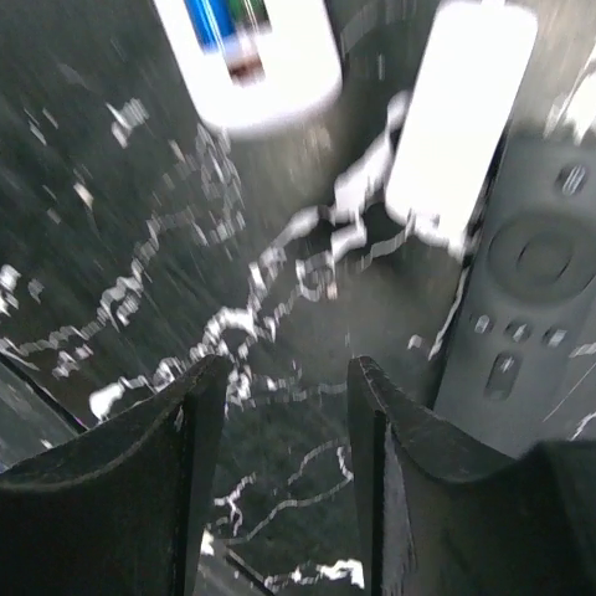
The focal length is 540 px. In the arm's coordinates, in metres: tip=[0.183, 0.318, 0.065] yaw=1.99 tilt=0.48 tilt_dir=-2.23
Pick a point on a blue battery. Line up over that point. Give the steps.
Blue battery: at (216, 27)
Spot straight below the gripper: (323, 288)
Gap right in the picture ~ -0.026 m
Gap up in the picture ~ 0.085 m
Picture right, in the arm's axes = (cos(yaw), sin(yaw)) = (cos(1.99), sin(1.99)) = (-0.407, 0.913)
Picture up, in the arm's axes = (-sin(yaw), cos(yaw)) = (-0.913, -0.407)
Move = gap right * picture right + gap up * picture up = -0.026 * (-0.407, 0.913) + 0.085 * (-0.913, -0.407) = (-0.067, -0.058) m
New position = tip + move = (0.183, 0.318) + (-0.067, -0.058) = (0.116, 0.260) m
Distance to move = sqrt((-0.067)**2 + (-0.058)**2) = 0.089 m
Lined up to begin with (within 0.02 m)? 0.089 >= 0.02, so no
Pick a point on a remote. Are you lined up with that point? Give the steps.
Remote: at (564, 191)
Spot straight below the gripper: (323, 288)
Gap right in the picture ~ 0.072 m
Gap up in the picture ~ 0.042 m
Picture right, in the arm's axes = (cos(yaw), sin(yaw)) = (cos(1.99), sin(1.99)) = (-0.407, 0.913)
Picture up, in the arm's axes = (-sin(yaw), cos(yaw)) = (-0.913, -0.407)
Move = gap right * picture right + gap up * picture up = 0.072 * (-0.407, 0.913) + 0.042 * (-0.913, -0.407) = (-0.068, 0.049) m
New position = tip + move = (0.183, 0.318) + (-0.068, 0.049) = (0.115, 0.367) m
Distance to move = sqrt((-0.068)**2 + 0.049**2) = 0.084 m
Lined up (within 0.02 m)? 0.084 >= 0.02, so no
